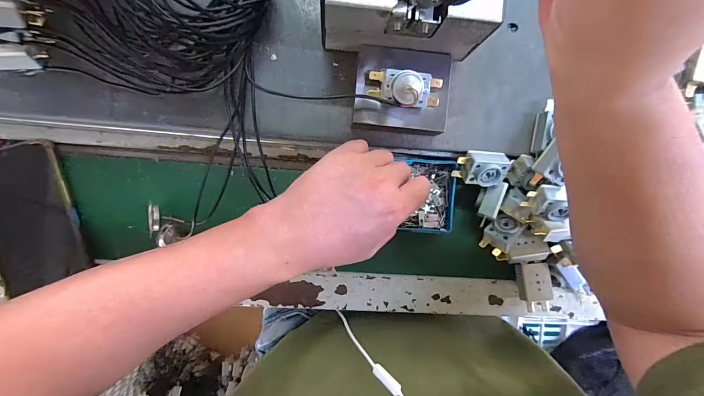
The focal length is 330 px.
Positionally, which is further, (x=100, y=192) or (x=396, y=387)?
(x=100, y=192)

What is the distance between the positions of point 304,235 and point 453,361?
0.23m

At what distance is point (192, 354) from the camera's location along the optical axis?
0.93 metres

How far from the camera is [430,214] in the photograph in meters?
0.33

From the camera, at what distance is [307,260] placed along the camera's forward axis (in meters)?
0.23

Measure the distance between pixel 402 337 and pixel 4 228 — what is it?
1.324 feet

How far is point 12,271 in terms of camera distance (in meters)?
0.31

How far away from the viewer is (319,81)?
300 mm

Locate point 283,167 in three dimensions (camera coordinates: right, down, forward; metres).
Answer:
(-0.070, -0.031, 0.338)

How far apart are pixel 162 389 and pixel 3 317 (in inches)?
34.05

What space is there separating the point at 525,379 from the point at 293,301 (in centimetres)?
23.0

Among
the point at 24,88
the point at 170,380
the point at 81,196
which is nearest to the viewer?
the point at 24,88

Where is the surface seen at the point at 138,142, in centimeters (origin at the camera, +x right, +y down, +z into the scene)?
(-20.5, -5.3, 32.0)

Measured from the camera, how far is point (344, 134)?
308mm

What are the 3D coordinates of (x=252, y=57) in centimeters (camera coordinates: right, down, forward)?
(-8.7, -12.2, 29.1)

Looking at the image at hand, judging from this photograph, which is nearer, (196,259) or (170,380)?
(196,259)

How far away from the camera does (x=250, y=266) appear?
21.5 centimetres

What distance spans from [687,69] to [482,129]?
0.18 m

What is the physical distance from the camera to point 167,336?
20.5 cm

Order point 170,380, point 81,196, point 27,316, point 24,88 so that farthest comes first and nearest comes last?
point 170,380
point 81,196
point 24,88
point 27,316

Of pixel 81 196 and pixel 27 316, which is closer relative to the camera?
pixel 27 316

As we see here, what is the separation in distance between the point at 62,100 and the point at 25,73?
2.9 centimetres

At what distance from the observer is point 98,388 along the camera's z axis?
19.5cm
